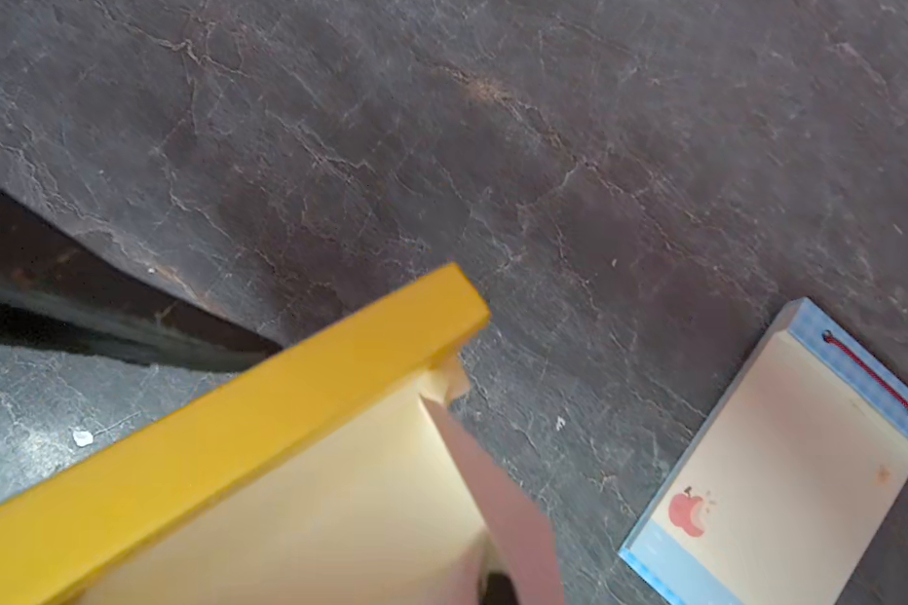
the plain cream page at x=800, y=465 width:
3.6 inches.
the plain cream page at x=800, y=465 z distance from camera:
12.5 inches.
